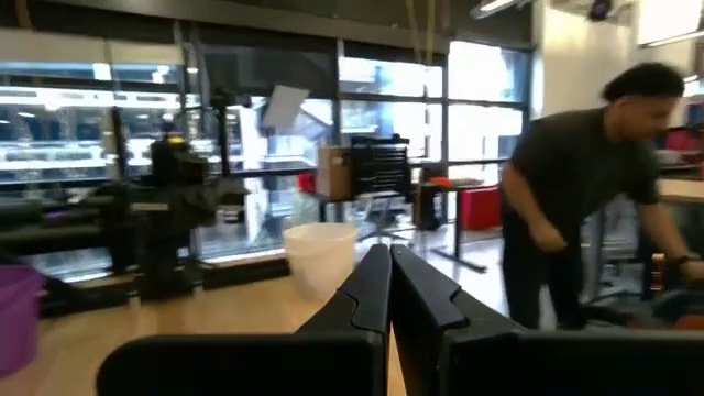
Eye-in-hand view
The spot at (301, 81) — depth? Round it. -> 3.9 m
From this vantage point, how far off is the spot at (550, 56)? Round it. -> 4.8 m
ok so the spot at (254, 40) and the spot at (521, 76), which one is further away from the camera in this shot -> The spot at (521, 76)
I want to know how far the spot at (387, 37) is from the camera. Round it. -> 4.2 m
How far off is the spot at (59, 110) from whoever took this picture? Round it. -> 3.1 m
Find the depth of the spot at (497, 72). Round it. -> 4.9 m
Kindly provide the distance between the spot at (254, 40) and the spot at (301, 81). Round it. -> 0.6 m
